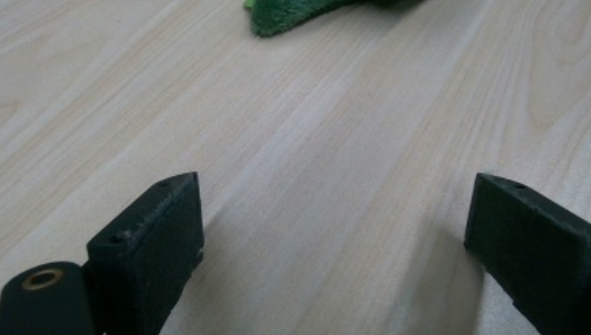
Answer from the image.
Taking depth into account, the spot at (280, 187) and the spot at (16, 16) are 148 millimeters apart.
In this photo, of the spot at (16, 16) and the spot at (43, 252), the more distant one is the spot at (16, 16).
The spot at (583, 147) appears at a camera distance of 117 millimeters.
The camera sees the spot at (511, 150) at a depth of 117 millimeters.
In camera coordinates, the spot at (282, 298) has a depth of 96 millimeters.
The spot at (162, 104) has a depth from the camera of 131 millimeters.
